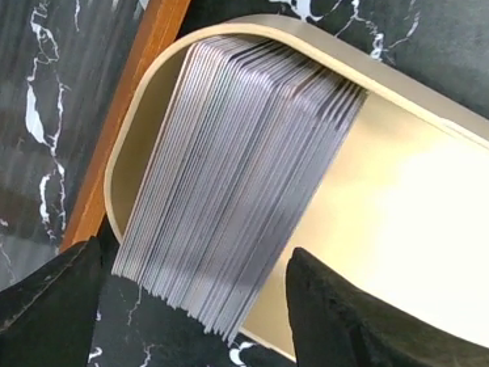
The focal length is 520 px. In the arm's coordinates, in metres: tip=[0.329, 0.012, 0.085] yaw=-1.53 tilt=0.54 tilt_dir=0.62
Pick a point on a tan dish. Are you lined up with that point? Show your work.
Tan dish: pixel (450, 218)
Spot straight below the gripper: (202, 236)
Error right in the image ≈ 0.078 m
Error up in the image ≈ -0.009 m (as if seen from straight overhead; perspective puts the point's pixel above the landing spot)
Image right, in the arm's axes = (cos(yaw), sin(yaw)) = (cos(-1.53), sin(-1.53)) = (0.041, -0.999)
Image up, in the arm's axes = (-sin(yaw), cos(yaw)) = (0.999, 0.041)
Move = error right × image right + error up × image up = 0.078 × (0.041, -0.999) + (-0.009) × (0.999, 0.041) = (-0.006, -0.078) m
Goal = tip + move = (0.329, 0.012) + (-0.006, -0.078) = (0.323, -0.066) m
Distance to move = √((-0.006)² + (-0.078)²) = 0.078 m
Lined up (within 0.02 m)? 0.078 ≥ 0.02, so no
